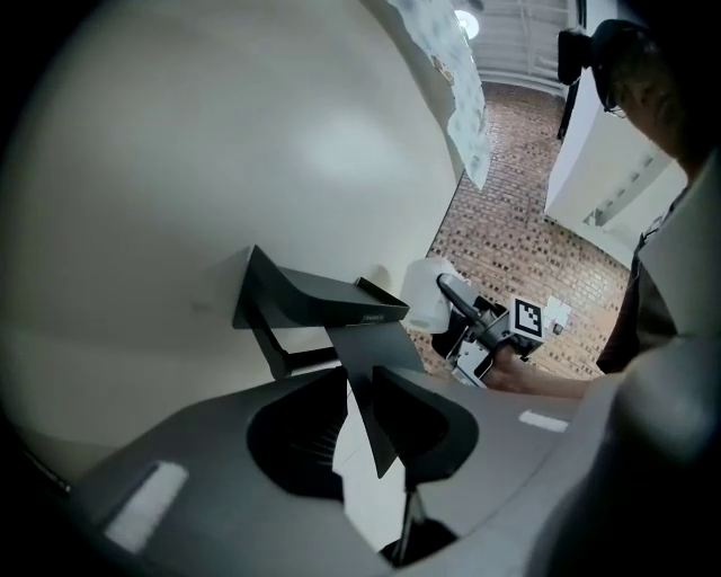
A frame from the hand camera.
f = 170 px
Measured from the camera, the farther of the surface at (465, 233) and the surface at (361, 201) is the surface at (465, 233).
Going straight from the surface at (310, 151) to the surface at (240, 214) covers 3.6 inches.
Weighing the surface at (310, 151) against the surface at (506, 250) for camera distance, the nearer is the surface at (310, 151).
